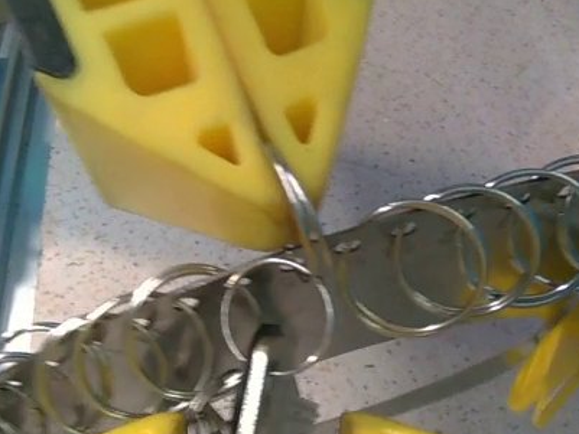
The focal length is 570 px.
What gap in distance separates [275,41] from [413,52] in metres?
0.428

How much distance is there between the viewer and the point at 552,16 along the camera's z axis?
0.529m

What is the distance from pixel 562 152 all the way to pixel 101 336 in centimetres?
40.0

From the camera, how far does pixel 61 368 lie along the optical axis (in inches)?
3.94

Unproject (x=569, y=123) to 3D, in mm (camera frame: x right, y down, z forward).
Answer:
(210, -70, 438)

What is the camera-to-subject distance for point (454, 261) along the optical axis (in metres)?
0.097

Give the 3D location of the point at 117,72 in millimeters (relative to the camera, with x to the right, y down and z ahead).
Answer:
(-23, -19, 74)

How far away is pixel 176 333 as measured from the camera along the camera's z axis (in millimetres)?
97

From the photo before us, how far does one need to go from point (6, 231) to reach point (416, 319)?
0.335 m

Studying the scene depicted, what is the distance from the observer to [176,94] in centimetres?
7.6

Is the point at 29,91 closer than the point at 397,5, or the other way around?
the point at 29,91

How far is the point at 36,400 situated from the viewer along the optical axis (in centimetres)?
10.3

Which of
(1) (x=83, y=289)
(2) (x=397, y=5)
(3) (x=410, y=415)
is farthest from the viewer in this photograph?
(2) (x=397, y=5)

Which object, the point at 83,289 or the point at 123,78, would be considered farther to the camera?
the point at 83,289

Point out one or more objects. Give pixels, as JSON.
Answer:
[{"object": "yellow tag", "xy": [563, 364]}]

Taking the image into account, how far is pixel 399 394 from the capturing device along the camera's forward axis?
0.299 metres

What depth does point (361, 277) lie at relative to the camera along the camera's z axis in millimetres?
94

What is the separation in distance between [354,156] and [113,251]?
0.179 meters
